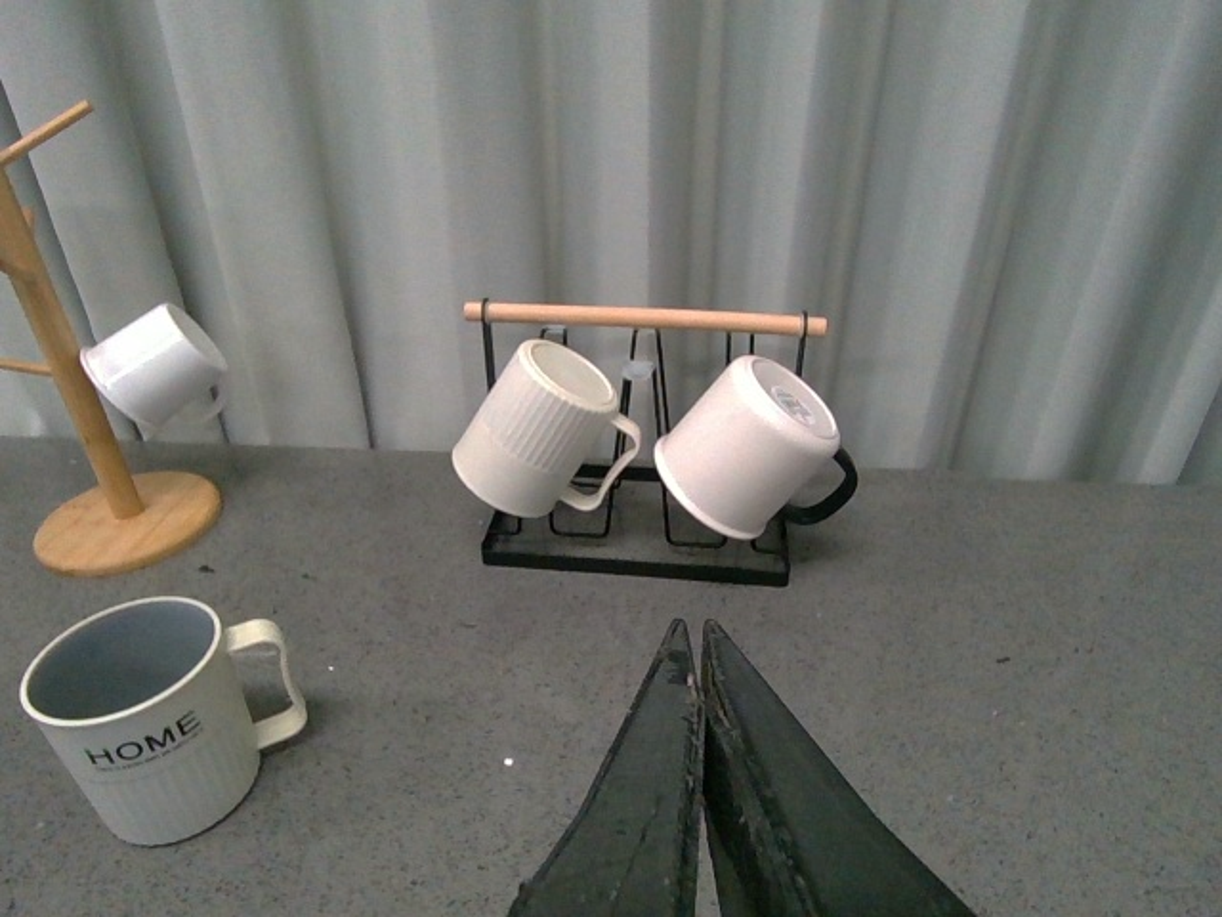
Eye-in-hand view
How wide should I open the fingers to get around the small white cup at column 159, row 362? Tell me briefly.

Looks like 8.3 cm.

